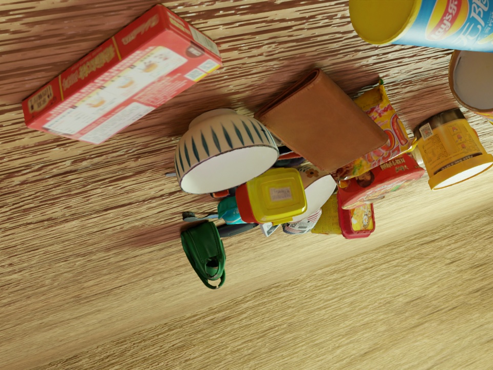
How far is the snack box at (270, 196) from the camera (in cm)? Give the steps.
Endpoints: (235, 195), (305, 195)
True size: about 10.6 cm
Size in pixels = 305 - 235 = 70 px
Focal length: about 470 px
Depth = focal length * true size / size in pixels = 470 * 10.6 / 70 = 71.2 cm
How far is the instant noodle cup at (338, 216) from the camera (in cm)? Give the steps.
Endpoints: (311, 229), (374, 229)
True size: about 14.4 cm
Size in pixels = 374 - 311 = 63 px
Depth = focal length * true size / size in pixels = 470 * 14.4 / 63 = 107.4 cm
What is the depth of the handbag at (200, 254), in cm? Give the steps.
Endpoints: (193, 225), (219, 287)
True size: about 13.6 cm
Size in pixels = sqrt((219 - 193)^2 + (287 - 225)^2) = 67 px
Depth = focal length * true size / size in pixels = 470 * 13.6 / 67 = 95.4 cm
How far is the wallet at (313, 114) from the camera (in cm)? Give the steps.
Endpoints: (290, 86), (360, 157)
True size: about 11.9 cm
Size in pixels = sqrt((360 - 290)^2 + (157 - 86)^2) = 100 px
Depth = focal length * true size / size in pixels = 470 * 11.9 / 100 = 55.9 cm
